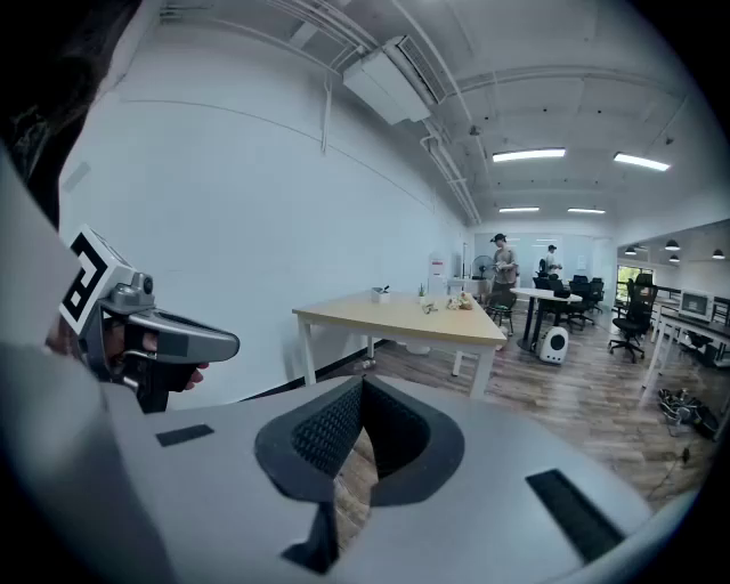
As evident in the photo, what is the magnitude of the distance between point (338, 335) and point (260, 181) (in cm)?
147.3

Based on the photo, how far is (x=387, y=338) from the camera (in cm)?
71.6

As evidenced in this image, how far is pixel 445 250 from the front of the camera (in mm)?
4010

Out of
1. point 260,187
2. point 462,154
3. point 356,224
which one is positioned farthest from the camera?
point 462,154

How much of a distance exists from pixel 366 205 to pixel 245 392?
2.103 metres

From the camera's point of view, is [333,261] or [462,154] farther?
[462,154]

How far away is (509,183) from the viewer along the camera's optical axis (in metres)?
3.594

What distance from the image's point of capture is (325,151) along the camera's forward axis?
1343mm

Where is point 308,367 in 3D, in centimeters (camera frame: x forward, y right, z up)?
(100.6, -35.8, -48.8)

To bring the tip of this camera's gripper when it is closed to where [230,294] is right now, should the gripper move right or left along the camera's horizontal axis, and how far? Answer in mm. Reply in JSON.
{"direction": "left", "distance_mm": 865}

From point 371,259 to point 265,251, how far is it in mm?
1142

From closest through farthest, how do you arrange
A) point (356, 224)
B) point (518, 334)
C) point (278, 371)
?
1. point (278, 371)
2. point (356, 224)
3. point (518, 334)

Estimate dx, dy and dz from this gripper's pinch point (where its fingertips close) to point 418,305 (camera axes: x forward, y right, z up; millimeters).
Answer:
(961, 345, -39)

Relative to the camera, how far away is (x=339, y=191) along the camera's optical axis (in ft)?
4.981

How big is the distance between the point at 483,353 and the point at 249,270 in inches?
53.72

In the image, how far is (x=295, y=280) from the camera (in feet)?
4.253

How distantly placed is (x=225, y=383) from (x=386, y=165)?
2903 mm

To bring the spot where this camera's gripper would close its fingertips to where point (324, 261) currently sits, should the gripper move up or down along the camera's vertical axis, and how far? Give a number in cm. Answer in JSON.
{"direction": "up", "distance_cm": 30.8}

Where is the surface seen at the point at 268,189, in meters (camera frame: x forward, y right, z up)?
(1.050, -0.702, 0.735)

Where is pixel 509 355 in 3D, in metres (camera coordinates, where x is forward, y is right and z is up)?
(1.710, 1.809, -0.811)

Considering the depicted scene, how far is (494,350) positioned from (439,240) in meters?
3.649

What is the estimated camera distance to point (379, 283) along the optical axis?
208.0cm

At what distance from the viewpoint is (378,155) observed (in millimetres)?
1894

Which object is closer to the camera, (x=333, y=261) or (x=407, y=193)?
(x=333, y=261)

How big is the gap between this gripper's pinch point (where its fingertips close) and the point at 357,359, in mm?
1878

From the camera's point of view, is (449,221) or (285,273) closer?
(285,273)

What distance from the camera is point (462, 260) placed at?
4.941m
